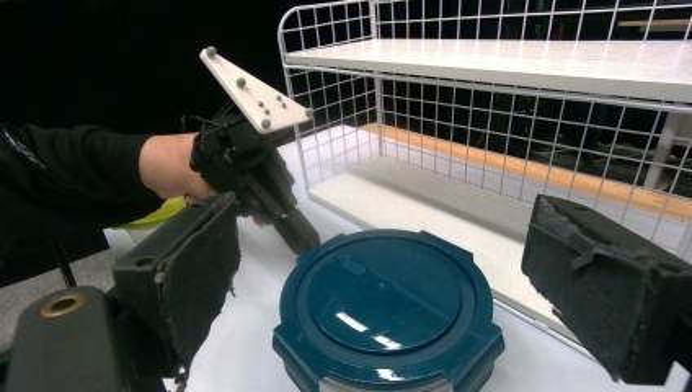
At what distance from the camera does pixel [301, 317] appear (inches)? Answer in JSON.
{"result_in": 9.3}

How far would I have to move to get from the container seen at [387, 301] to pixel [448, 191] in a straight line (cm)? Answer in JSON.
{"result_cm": 26.7}

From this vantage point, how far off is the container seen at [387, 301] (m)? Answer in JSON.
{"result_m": 0.237}

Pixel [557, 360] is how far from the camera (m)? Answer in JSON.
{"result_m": 0.265}

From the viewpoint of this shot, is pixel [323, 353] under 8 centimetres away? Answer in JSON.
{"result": false}

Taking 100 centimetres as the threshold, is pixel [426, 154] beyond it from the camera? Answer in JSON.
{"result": false}

